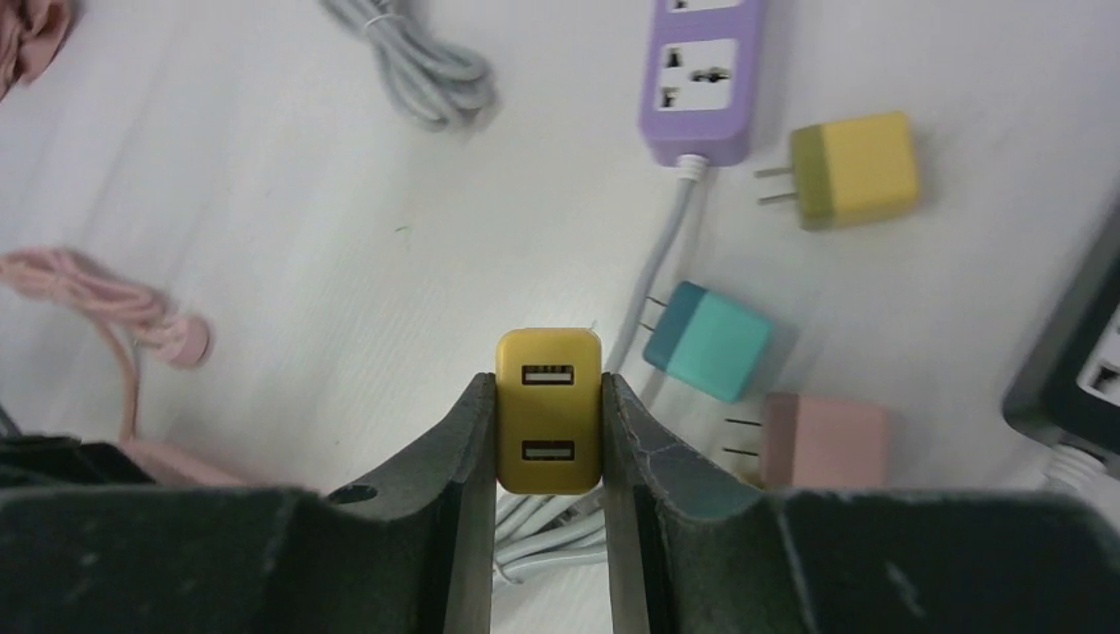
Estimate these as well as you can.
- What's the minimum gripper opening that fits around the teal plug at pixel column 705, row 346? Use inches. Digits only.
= 1.8
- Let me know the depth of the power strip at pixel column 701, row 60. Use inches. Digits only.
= 10.2
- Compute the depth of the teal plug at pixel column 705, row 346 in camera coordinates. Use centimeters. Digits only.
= 24.4
